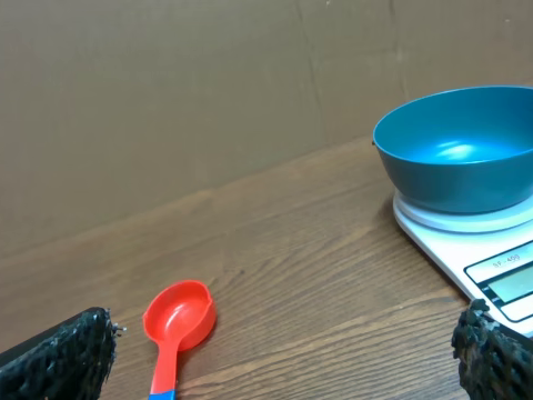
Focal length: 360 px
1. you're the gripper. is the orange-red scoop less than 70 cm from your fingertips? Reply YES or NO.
YES
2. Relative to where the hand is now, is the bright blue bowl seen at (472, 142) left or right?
right
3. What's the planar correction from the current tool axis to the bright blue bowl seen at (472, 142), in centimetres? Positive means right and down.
[20.4, 4.6]
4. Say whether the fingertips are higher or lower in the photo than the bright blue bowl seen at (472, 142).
lower
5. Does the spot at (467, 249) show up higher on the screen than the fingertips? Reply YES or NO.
YES
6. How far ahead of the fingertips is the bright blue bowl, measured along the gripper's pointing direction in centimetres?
31.9
